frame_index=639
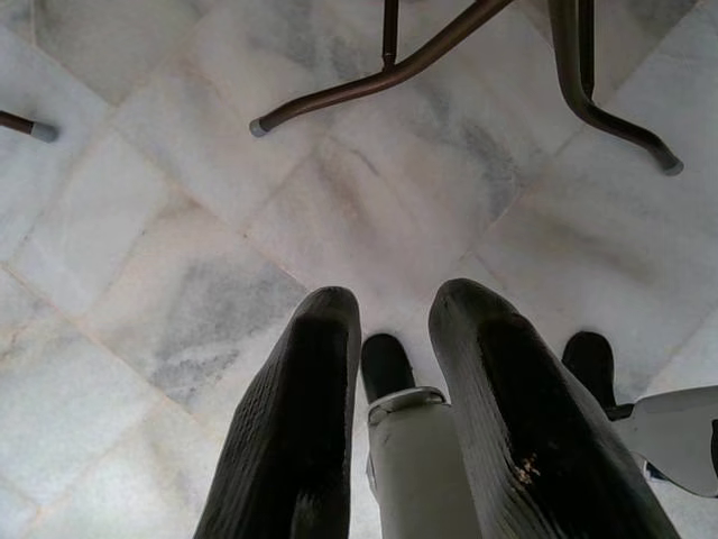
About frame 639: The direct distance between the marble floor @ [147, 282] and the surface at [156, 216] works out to 102 millimeters.
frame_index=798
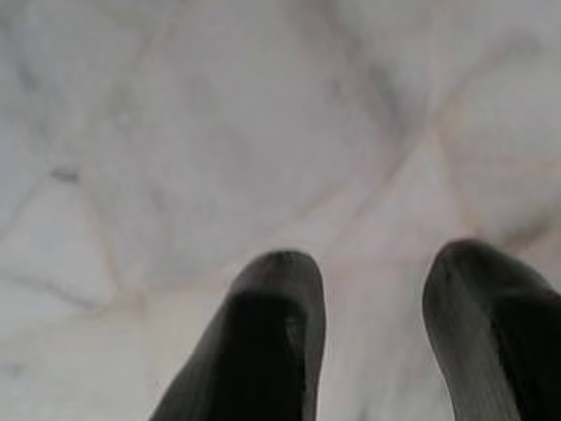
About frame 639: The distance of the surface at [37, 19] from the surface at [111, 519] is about 786 millimeters.
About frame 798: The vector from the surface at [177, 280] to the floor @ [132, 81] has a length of 243 millimeters.
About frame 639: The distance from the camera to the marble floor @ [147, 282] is 687 millimeters.
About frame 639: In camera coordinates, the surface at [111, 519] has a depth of 661 millimeters.
